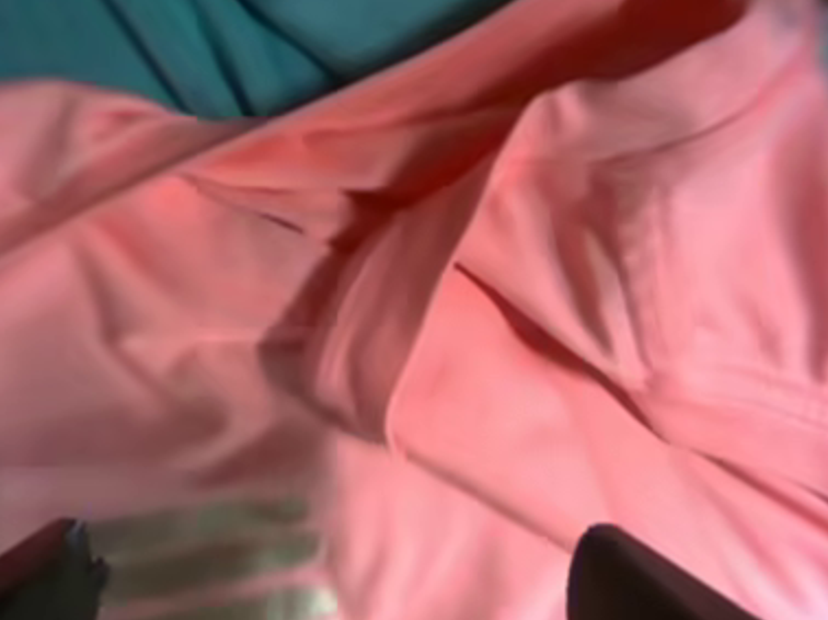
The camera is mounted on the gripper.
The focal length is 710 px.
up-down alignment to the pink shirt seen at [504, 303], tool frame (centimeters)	up 1.1
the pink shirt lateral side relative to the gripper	right
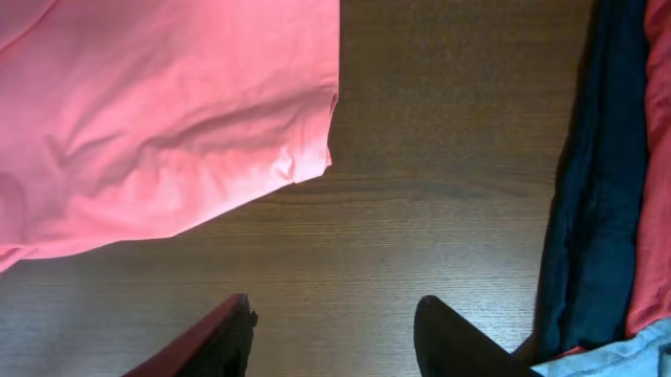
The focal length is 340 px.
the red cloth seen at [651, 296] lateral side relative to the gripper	right
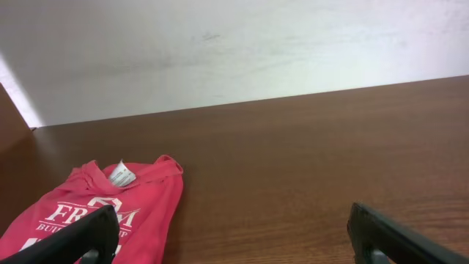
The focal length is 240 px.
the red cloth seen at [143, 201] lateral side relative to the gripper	left
